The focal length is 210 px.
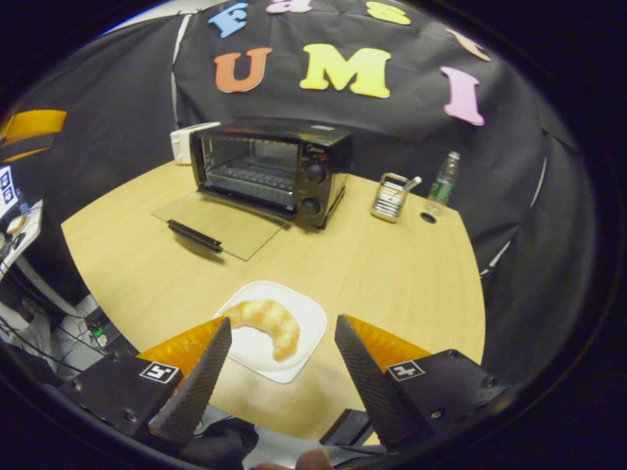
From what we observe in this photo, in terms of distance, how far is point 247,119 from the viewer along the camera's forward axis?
0.771 metres

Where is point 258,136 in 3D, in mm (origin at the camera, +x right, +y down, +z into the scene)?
(-99, -219, 351)

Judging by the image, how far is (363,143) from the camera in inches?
28.96

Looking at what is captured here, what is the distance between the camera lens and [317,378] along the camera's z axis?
0.204 meters

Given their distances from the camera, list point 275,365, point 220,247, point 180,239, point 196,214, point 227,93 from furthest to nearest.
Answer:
point 227,93 → point 196,214 → point 180,239 → point 220,247 → point 275,365

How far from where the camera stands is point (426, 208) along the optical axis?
593 millimetres

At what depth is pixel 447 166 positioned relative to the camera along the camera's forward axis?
0.507 metres

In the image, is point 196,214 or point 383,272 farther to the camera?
point 196,214

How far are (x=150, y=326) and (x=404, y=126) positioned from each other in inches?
37.97

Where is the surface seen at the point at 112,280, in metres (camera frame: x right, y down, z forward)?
(-0.375, 0.098, 0.245)

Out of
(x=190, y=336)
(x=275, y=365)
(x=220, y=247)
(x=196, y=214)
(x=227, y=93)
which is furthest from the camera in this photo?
(x=227, y=93)

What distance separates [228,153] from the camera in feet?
1.666

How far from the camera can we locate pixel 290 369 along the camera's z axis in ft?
0.686

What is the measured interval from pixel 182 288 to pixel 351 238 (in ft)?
1.136

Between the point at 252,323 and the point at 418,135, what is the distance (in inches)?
33.31

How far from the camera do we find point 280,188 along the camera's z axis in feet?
1.451

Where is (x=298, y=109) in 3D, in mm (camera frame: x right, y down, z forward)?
(-40, -584, 714)

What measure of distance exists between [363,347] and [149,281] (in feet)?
1.170

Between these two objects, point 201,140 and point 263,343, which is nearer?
point 263,343

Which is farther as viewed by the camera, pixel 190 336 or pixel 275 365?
pixel 275 365

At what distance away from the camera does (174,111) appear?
29.75 inches

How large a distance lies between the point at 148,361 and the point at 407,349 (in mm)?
134

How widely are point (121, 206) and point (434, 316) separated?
0.853 meters
